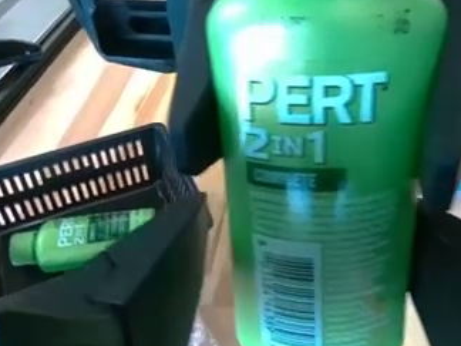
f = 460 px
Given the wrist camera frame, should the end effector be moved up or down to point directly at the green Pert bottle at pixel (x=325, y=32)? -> up
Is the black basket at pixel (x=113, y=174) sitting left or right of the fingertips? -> left
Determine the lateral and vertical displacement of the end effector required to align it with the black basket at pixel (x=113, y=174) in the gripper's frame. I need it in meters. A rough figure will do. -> left by 0.13, down by 0.09
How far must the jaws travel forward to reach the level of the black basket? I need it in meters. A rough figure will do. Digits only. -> 0.24
